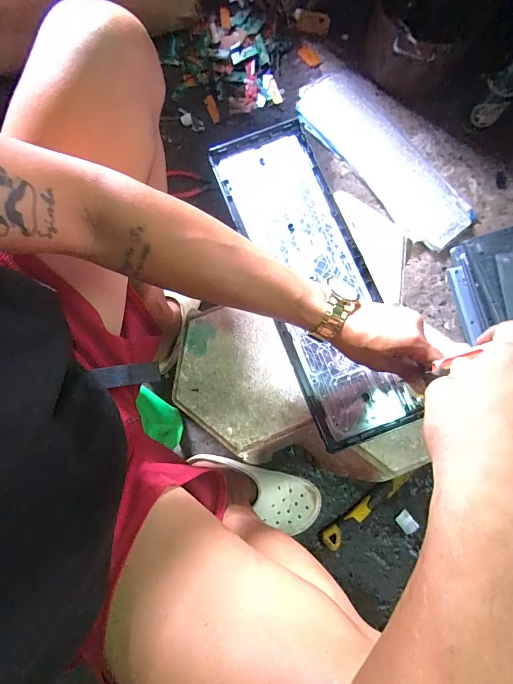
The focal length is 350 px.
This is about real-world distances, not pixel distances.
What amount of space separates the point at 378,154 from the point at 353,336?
61.1cm

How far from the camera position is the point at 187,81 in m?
0.811

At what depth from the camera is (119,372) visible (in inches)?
15.25

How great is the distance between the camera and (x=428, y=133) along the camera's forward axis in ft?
2.558

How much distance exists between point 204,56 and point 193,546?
98.1 cm

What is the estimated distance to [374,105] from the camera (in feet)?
2.604

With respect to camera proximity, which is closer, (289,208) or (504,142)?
(289,208)

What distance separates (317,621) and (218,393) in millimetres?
261

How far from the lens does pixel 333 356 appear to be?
1.519 ft

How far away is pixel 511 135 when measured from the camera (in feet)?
2.406

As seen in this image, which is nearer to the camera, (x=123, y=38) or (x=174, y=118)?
(x=123, y=38)

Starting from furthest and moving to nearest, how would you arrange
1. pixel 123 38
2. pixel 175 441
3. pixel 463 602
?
pixel 175 441, pixel 123 38, pixel 463 602

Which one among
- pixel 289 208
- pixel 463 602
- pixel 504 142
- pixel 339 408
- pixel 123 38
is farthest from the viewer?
pixel 504 142

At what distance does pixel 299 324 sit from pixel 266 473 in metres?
0.373

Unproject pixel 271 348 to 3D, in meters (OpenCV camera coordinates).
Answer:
(0.020, 0.009, 0.473)

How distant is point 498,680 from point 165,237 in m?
0.324

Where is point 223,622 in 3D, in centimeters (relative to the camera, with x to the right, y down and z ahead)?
(-2.6, 22.0, 27.5)

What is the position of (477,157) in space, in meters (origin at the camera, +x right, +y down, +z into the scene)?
(0.492, -0.411, 0.778)

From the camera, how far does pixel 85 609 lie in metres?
0.250

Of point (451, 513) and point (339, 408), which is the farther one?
point (339, 408)

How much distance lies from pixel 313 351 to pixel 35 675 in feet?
1.244

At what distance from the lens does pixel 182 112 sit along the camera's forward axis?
0.809 m

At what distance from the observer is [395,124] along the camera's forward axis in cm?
78.7
